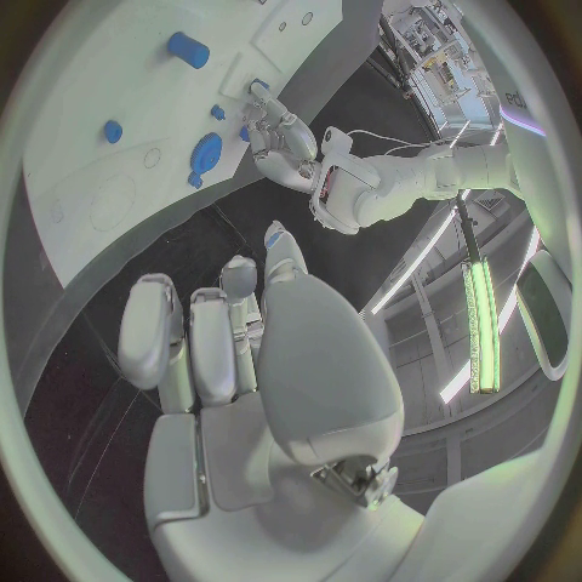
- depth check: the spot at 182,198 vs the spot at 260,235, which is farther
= spot at 260,235
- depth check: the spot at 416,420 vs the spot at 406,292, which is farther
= spot at 406,292
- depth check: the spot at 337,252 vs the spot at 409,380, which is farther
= spot at 409,380
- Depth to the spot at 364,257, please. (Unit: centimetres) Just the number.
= 114.6
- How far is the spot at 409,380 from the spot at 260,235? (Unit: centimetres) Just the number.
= 284.3
